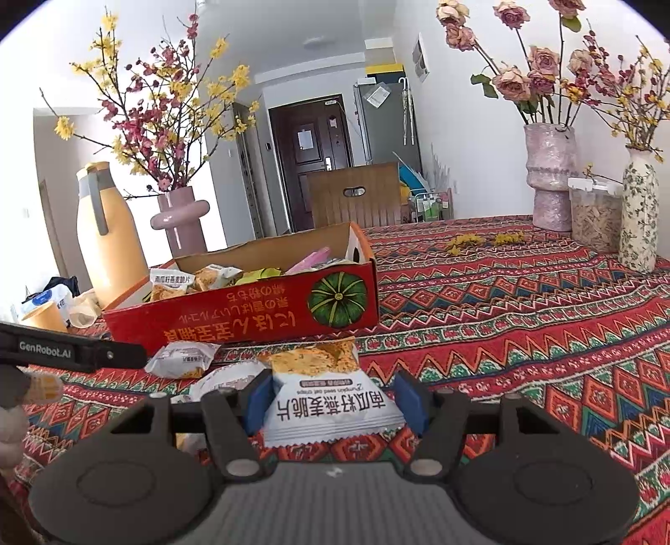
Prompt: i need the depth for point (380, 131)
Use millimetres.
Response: 2770 millimetres

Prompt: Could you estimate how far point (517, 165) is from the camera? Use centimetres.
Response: 92.8 centimetres

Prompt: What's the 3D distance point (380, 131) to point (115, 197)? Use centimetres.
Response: 286.9 centimetres

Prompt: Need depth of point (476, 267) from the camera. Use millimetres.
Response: 423 millimetres

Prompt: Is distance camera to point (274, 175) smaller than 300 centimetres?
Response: no

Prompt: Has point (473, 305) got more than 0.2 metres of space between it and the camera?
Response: yes

